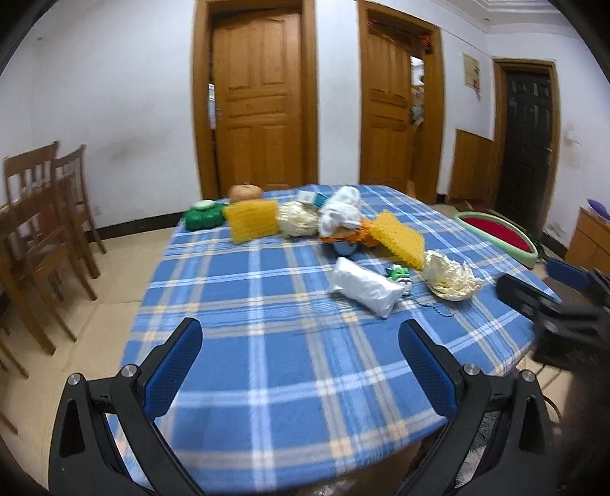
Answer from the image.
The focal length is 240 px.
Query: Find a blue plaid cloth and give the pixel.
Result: (267, 324)
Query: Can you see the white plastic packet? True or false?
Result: true
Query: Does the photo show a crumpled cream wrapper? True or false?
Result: true
